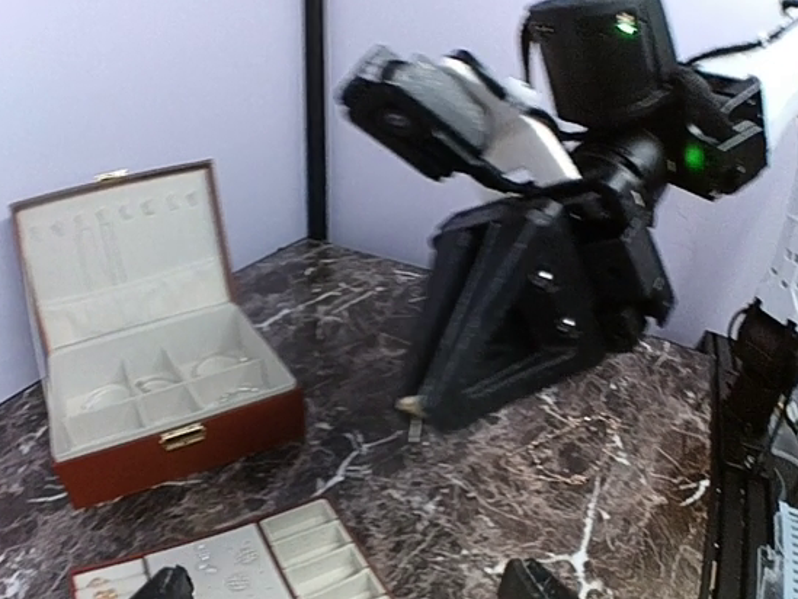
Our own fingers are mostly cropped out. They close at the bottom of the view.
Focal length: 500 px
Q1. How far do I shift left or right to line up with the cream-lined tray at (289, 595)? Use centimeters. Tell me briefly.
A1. 3.6 centimeters to the left.

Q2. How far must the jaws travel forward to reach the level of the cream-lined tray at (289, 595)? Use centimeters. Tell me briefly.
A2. 14.0 centimeters.

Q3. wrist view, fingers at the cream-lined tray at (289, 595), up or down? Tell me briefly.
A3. Down, in its own frame.

